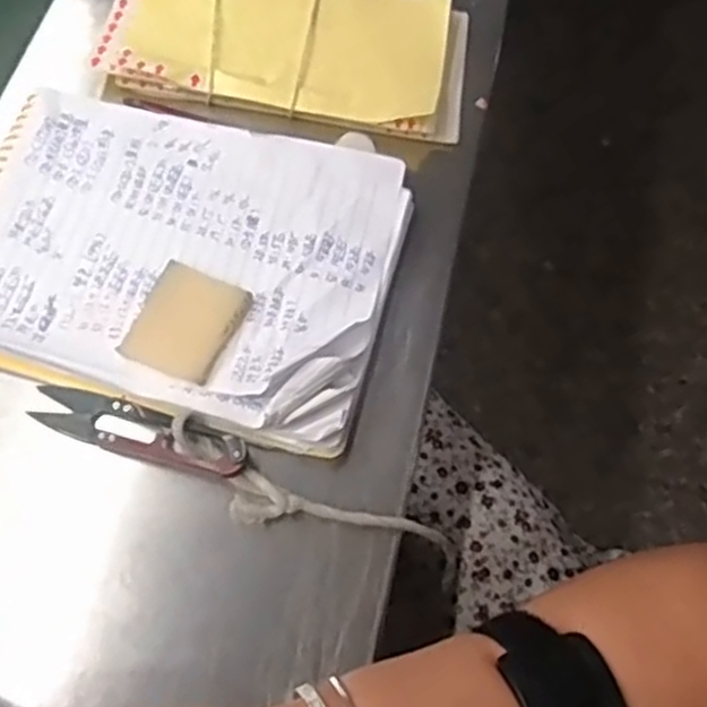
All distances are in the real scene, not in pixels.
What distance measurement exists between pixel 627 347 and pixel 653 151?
35.2cm

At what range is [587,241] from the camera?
4.107ft

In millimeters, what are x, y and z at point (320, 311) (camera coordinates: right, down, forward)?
(-16, -21, 407)

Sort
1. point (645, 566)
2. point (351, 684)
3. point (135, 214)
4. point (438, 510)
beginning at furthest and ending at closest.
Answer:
point (438, 510) → point (135, 214) → point (645, 566) → point (351, 684)

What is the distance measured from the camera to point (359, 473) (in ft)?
1.29

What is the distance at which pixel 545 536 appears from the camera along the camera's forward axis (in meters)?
0.49

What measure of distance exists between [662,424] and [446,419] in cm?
75.9

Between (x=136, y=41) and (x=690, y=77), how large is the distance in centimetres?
118.7

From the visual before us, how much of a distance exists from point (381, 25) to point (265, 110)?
0.09m

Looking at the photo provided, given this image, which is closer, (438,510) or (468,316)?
(438,510)

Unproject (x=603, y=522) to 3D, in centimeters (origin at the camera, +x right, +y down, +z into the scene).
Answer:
(32.9, 22.1, 110.7)

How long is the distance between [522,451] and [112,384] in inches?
32.48

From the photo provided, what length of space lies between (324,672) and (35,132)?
0.30 m

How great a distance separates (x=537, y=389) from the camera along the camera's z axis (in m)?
1.17

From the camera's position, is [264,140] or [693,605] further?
[264,140]

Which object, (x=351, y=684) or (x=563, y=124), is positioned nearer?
(x=351, y=684)

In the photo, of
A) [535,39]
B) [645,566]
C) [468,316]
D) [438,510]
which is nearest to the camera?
[645,566]

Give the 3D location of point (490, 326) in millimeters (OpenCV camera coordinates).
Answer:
(197, -40, 1189)

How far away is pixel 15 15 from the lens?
1.643 feet

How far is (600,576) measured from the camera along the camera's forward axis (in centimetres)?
32.6

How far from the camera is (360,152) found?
1.472 feet

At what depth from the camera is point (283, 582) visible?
0.37 metres

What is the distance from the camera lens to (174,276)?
40.5 centimetres
